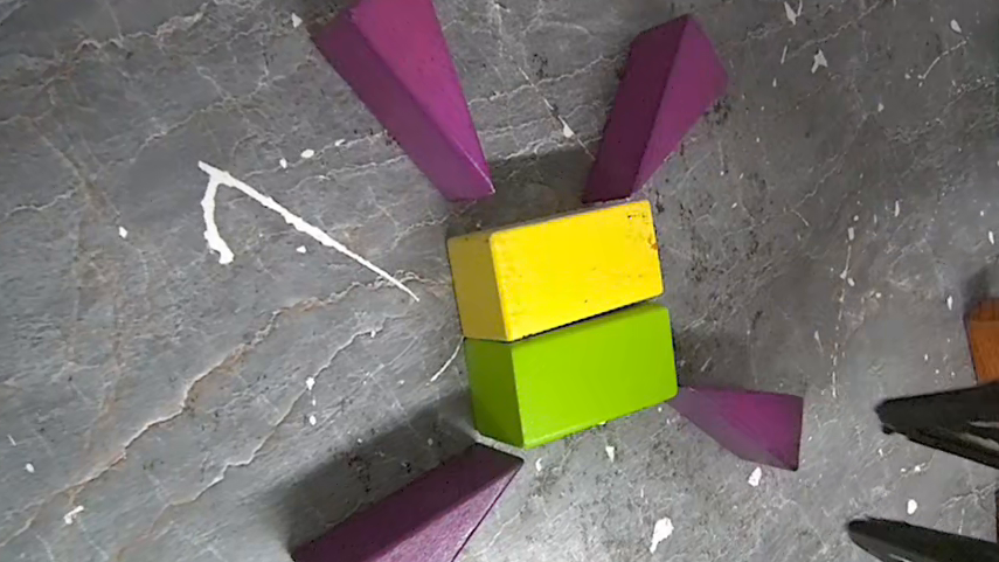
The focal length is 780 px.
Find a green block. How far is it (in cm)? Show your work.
Pixel: (562, 380)
Edge pixels: (472, 398), (673, 358)
Size in the image = sqrt((673 - 472)^2 + (398 - 358)^2) = 205 px
Physical size: about 6.5 cm
Distance = focal length * physical size / size in the image = 780 * 6.5 / 205 = 24.7 cm
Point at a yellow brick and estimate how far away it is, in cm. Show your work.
Pixel: (546, 273)
Edge pixels: (455, 294), (657, 252)
Size in the image = sqrt((657 - 455)^2 + (294 - 252)^2) = 206 px
Physical size: about 6.4 cm
Distance = focal length * physical size / size in the image = 780 * 6.4 / 206 = 24.2 cm
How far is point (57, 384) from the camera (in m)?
0.186
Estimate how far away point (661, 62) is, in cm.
25.9
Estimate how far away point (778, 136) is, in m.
0.321
